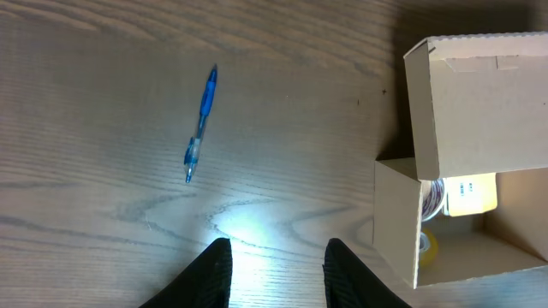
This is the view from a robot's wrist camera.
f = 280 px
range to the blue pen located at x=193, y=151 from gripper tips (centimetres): 27.2
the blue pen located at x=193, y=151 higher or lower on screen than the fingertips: higher
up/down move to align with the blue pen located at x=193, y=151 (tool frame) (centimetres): down by 7.5
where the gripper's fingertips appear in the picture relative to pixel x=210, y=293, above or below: above
